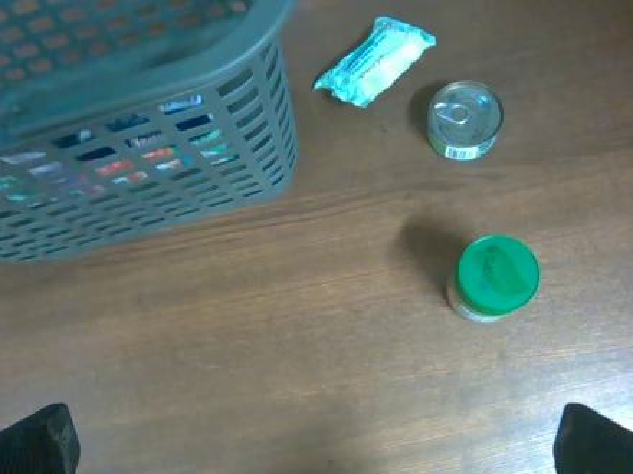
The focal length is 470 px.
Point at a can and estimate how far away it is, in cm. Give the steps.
Pixel: (463, 118)
Edges: (465, 81), (465, 160)
Size in the image = 160 − 81 = 79 px
Real size ≈ 8.2 cm
Depth = focal length × real size / size in the image = 470 × 8.2 / 79 = 48.8 cm
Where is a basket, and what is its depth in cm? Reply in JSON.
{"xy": [78, 171], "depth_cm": 32.2}
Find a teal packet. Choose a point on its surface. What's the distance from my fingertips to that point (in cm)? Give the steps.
Where the fingertips would meet: pixel (316, 428), depth ≈ 9.5 cm
Teal packet: pixel (374, 61), depth ≈ 50.3 cm
Ahead = object depth − fingertip depth = 50.3 − 9.5 = 40.8 cm
Right of the fingertips ≈ 6.2 cm
Down from the fingertips ≈ -24.7 cm
Straight-line distance = √(ahead² + right² + down²) = √(40.8² + 6.2² + (-24.7)²) = 48.1 cm
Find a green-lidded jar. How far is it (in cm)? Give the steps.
Pixel: (497, 276)
Edges: (455, 276), (540, 276)
Size in the image = 540 − 455 = 85 px
Real size ≈ 6.7 cm
Depth = focal length × real size / size in the image = 470 × 6.7 / 85 = 37.0 cm
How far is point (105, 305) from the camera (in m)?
0.517
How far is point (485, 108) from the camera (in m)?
0.474
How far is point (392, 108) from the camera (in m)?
0.526
